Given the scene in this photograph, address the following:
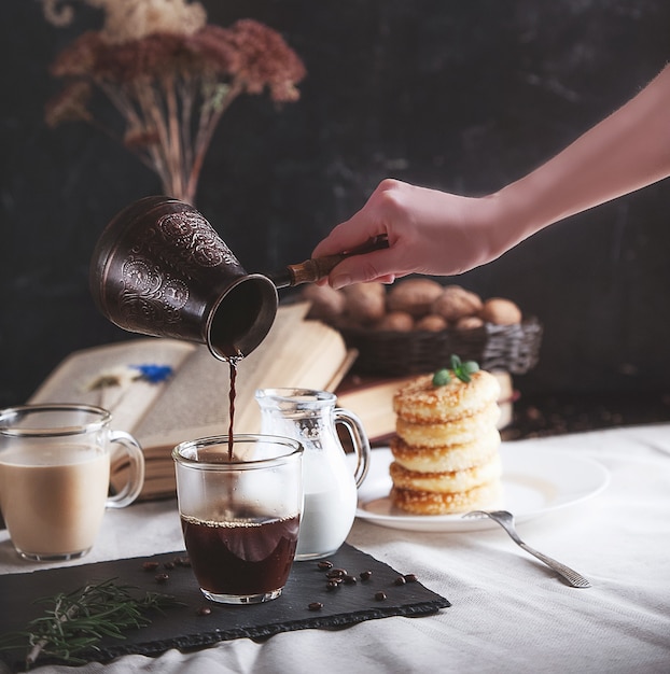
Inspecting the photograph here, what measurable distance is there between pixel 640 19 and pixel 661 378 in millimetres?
1204

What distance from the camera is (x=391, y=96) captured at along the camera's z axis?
3.29 metres

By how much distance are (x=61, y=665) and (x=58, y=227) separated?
7.59 ft

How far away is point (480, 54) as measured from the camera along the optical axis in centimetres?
326

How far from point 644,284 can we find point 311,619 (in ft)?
8.01

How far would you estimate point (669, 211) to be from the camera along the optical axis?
3.34 m

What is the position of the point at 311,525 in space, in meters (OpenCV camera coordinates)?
(-0.04, 0.29, 1.54)

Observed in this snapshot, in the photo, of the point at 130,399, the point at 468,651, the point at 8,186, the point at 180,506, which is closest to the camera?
the point at 468,651

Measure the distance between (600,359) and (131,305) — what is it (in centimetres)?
241

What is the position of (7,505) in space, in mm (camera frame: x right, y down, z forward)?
(-531, 273, 1608)

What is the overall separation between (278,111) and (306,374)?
55.1 inches

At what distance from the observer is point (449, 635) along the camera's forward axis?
3.99ft

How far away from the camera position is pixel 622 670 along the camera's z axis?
111 cm

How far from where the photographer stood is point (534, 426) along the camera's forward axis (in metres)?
2.61

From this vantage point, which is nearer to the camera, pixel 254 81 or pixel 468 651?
pixel 468 651

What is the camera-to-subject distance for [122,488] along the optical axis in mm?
1895

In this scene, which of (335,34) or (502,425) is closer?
(502,425)

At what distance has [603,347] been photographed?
342 cm

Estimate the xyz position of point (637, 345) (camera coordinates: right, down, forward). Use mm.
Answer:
(1038, 28, 3410)

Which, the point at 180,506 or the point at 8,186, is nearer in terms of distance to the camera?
the point at 180,506

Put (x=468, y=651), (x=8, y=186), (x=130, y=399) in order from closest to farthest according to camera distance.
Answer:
(x=468, y=651), (x=130, y=399), (x=8, y=186)

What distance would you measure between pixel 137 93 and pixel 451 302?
1094 millimetres

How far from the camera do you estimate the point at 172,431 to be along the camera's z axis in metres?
2.02
